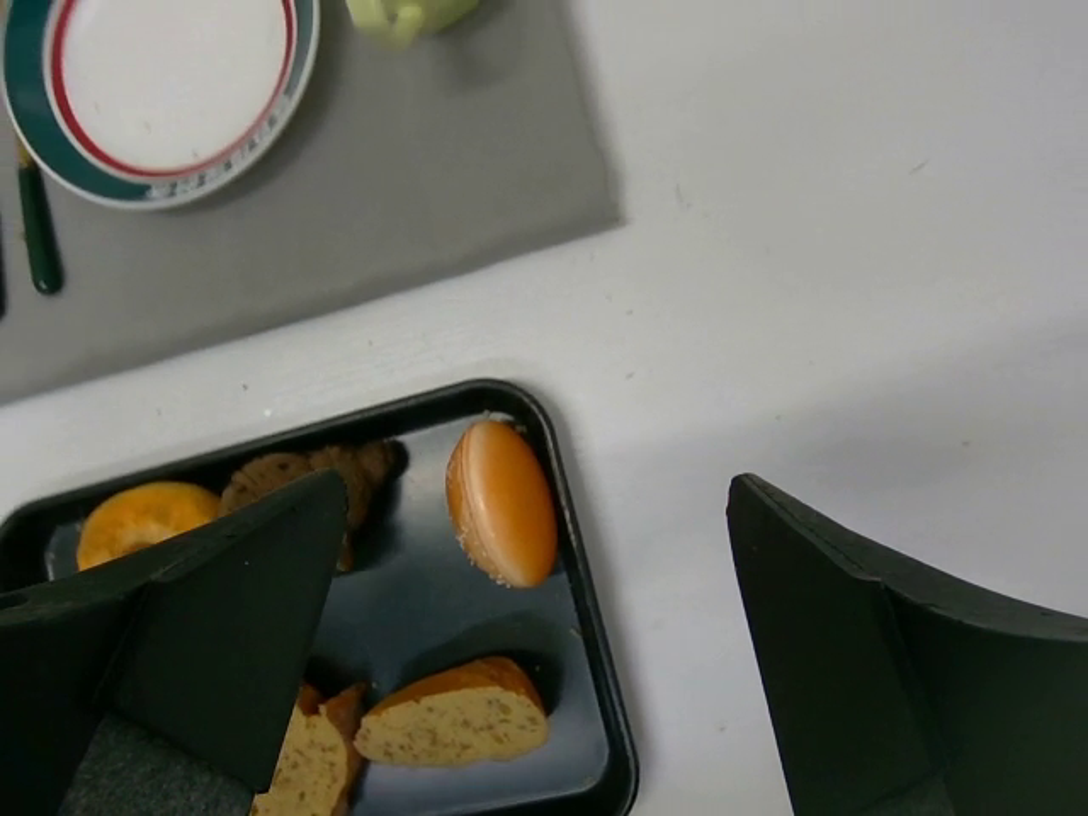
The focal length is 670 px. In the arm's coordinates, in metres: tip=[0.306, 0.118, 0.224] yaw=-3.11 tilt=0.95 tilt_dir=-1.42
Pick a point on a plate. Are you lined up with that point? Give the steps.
Plate: pixel (145, 102)
Going straight down, the gripper lands at: (620, 466)
Error right in the picture ≈ -0.278 m
Error up in the picture ≈ 0.216 m
Picture right, in the arm's axes = (cos(yaw), sin(yaw)) = (cos(-3.11), sin(-3.11)) = (-1.000, -0.032)
Picture up, in the arm's axes = (-sin(yaw), cos(yaw)) = (0.032, -1.000)
Move = error right × picture right + error up × picture up = -0.278 × (-1.000, -0.032) + 0.216 × (0.032, -1.000) = (0.285, -0.207) m
New position = tip + move = (0.306, 0.118) + (0.285, -0.207) = (0.591, -0.089) m
Length of the move = √(0.285² + (-0.207)²) = 0.352 m
Lined up (within 0.02 m)? 0.352 ≥ 0.02, so no
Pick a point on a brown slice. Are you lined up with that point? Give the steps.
Brown slice: pixel (478, 713)
Going straight down, the gripper lands at: (620, 466)
Error right in the picture ≈ -0.066 m
Error up in the picture ≈ -0.119 m
Picture right, in the arm's axes = (cos(yaw), sin(yaw)) = (cos(-3.11), sin(-3.11)) = (-1.000, -0.032)
Picture up, in the arm's axes = (-sin(yaw), cos(yaw)) = (0.032, -1.000)
Move = error right × picture right + error up × picture up = -0.066 × (-1.000, -0.032) + (-0.119) × (0.032, -1.000) = (0.062, 0.121) m
New position = tip + move = (0.306, 0.118) + (0.062, 0.121) = (0.368, 0.239) m
Length of the move = √(0.062² + 0.121²) = 0.136 m
Lined up (within 0.02 m)? 0.136 ≥ 0.02, so no
